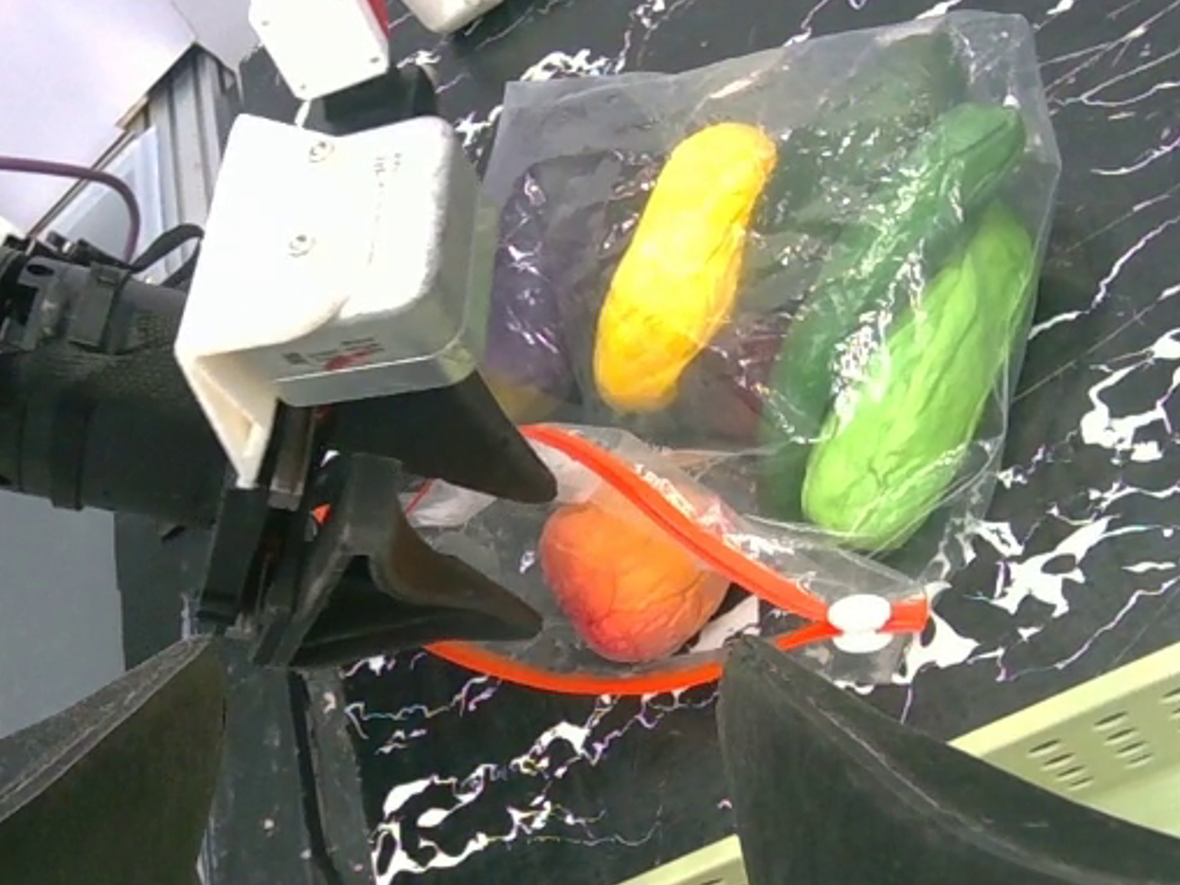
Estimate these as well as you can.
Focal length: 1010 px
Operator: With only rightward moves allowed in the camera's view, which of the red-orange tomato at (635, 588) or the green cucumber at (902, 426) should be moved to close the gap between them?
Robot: the red-orange tomato
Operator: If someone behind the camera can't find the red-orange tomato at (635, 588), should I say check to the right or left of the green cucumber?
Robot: left
